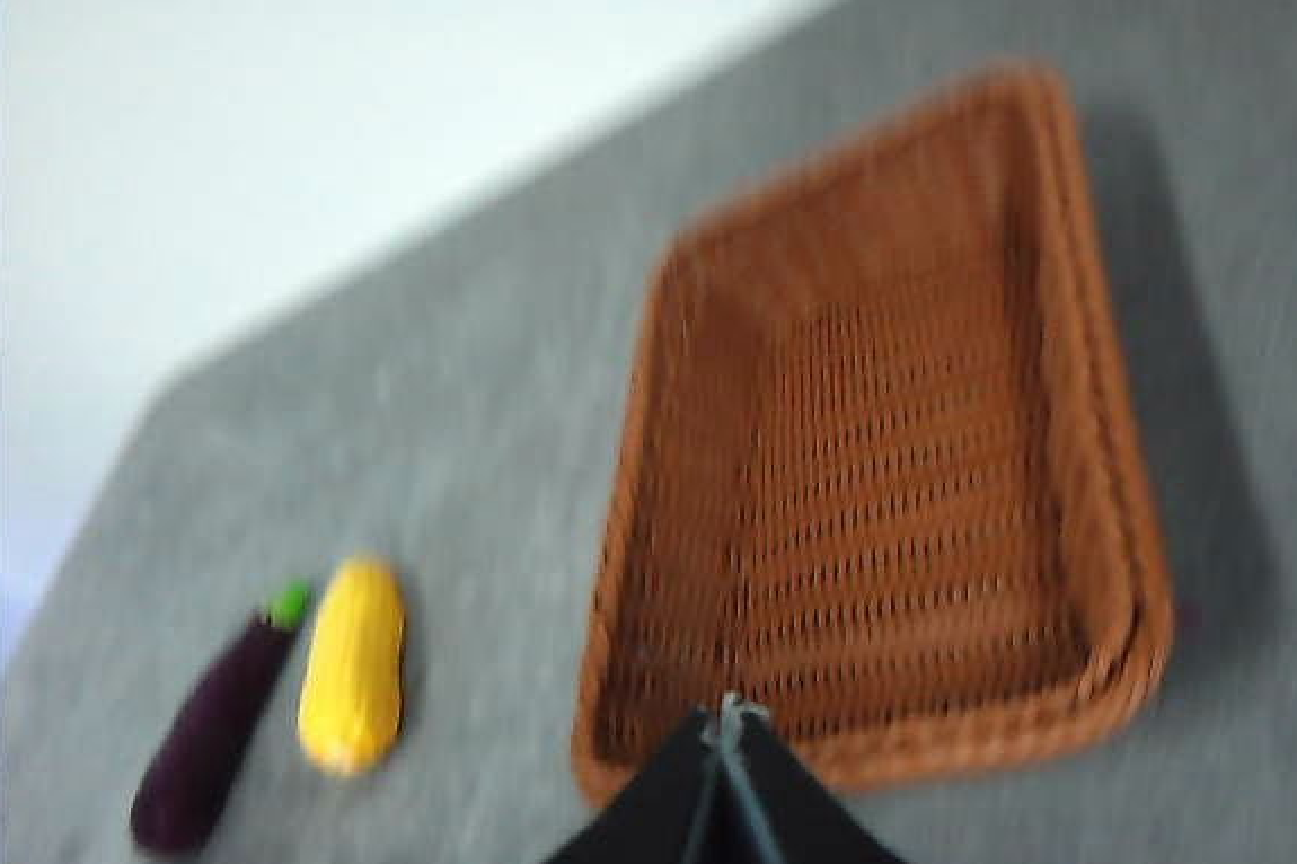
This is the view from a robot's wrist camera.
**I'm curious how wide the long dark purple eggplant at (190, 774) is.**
about 38 mm

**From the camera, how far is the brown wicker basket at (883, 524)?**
about 375 mm

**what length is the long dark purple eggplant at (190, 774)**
about 145 mm

